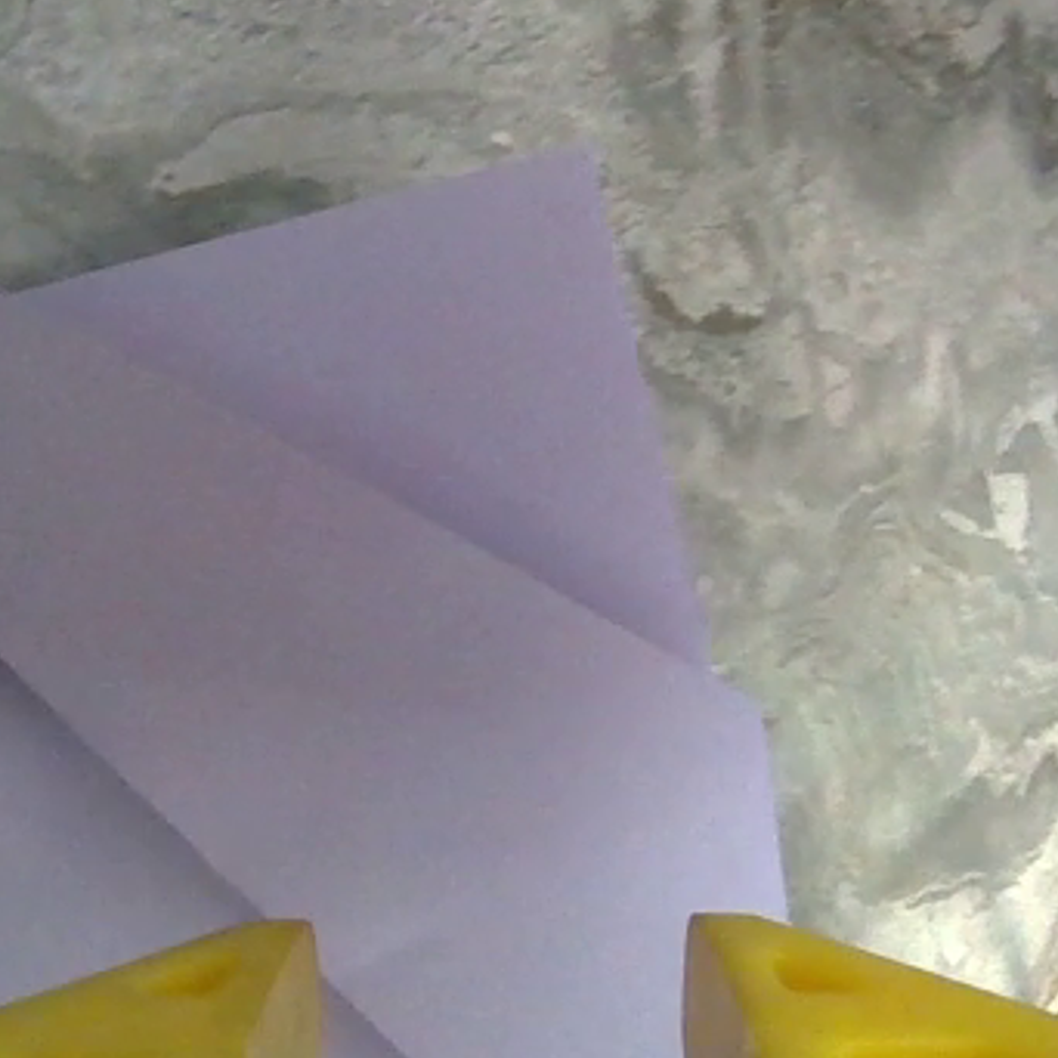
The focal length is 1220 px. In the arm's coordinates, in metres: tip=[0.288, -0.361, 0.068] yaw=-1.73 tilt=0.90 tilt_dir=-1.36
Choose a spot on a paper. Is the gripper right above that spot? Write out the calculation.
Paper: at (171, 620)
Where the gripper would land: (220, 859)
Gap right in the picture ≈ -0.003 m
Gap up in the picture ≈ 0.023 m
Picture right, in the arm's axes = (cos(yaw), sin(yaw)) = (cos(-1.73), sin(-1.73)) = (-0.159, -0.987)
Picture up, in the arm's axes = (-sin(yaw), cos(yaw)) = (0.987, -0.159)
Move = gap right × picture right + gap up × picture up = -0.003 × (-0.159, -0.987) + 0.023 × (0.987, -0.159) = (0.023, -0.001) m
Target = tip + move = (0.288, -0.361) + (0.023, -0.001) = (0.311, -0.362) m
Distance to move = √(0.023² + (-0.001)²) = 0.023 m
Lined up (within 0.02 m)? 0.023 ≥ 0.02, so no
